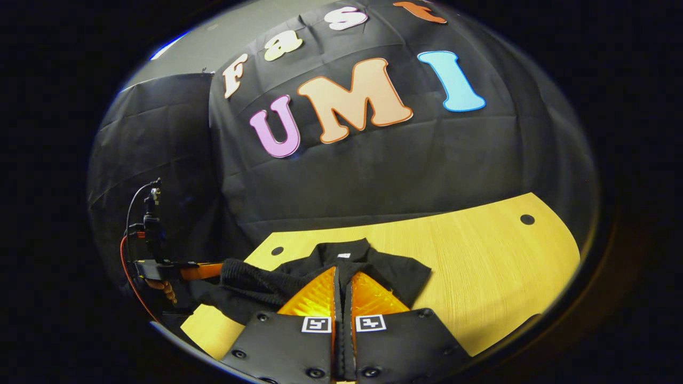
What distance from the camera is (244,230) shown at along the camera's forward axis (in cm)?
109.9

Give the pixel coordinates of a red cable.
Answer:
[125,267]

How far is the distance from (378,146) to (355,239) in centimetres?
37.3

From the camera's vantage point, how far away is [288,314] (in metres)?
0.077

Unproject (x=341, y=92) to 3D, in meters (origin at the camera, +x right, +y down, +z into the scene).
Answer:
(0.013, -0.479, 0.512)

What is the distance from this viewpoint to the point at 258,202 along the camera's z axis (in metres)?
0.946

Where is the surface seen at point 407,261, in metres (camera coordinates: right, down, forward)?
(0.159, 0.137, 0.366)

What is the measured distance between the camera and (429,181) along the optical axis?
0.561 metres

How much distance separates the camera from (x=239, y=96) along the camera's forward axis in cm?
66.0

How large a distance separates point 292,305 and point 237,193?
109.3 cm

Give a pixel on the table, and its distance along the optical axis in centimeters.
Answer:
(481, 266), 26.2 centimeters

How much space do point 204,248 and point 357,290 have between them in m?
1.100

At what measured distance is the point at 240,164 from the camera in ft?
2.885

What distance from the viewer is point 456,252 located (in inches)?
13.29

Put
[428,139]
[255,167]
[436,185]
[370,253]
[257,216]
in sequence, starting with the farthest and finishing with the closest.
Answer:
[257,216] → [255,167] → [436,185] → [428,139] → [370,253]

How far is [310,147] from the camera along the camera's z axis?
68.2 cm

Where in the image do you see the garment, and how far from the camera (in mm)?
[395, 272], 345 mm

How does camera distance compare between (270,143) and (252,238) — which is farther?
(252,238)

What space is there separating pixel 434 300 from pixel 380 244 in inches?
9.86
